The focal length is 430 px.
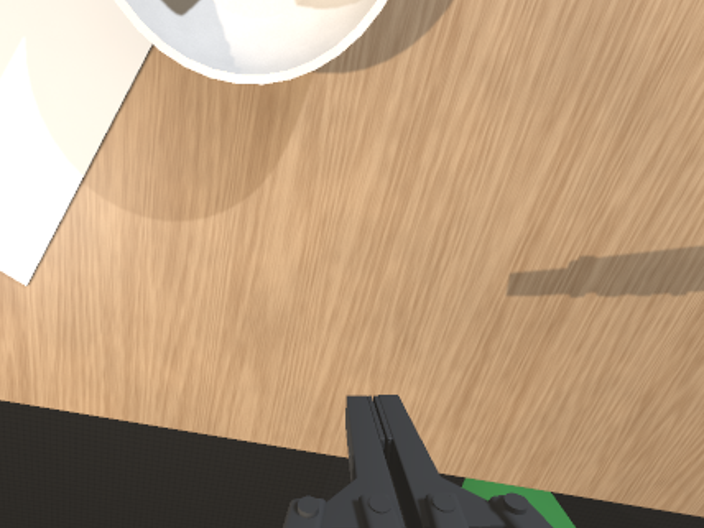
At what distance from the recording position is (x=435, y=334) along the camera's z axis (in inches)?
9.46

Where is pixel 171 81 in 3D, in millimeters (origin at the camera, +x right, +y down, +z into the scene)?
(-80, -78, 187)

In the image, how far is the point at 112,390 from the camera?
0.737 ft

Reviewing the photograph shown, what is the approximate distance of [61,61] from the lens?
0.177 m

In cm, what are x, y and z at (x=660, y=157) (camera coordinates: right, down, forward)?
(13.8, -4.6, 22.7)

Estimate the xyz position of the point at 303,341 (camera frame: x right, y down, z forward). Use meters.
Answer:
(-0.028, 0.044, 0.231)

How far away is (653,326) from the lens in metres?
0.256

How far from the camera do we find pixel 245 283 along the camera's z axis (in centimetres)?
21.7

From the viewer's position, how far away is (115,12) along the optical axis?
0.575 ft

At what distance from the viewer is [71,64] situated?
0.177 meters

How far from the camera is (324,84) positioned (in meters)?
0.197

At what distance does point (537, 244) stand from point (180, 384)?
0.670 ft

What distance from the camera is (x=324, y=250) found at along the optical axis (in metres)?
0.218
